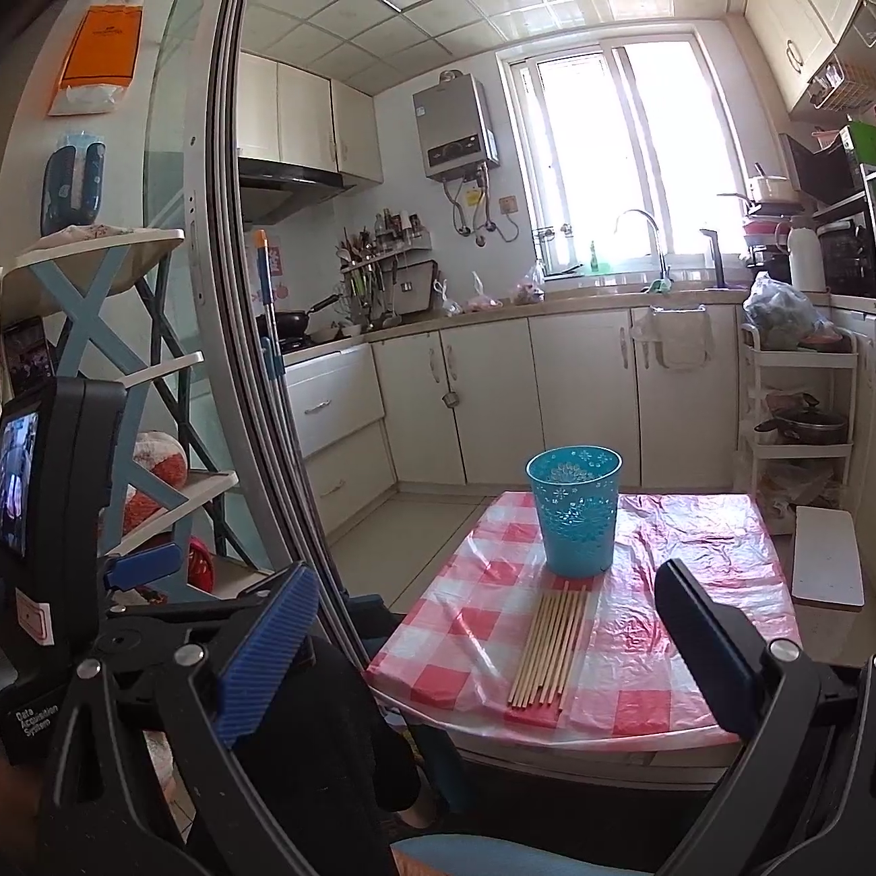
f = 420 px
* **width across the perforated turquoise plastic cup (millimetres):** 107
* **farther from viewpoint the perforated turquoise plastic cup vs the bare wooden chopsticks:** perforated turquoise plastic cup
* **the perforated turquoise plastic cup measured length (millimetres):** 195
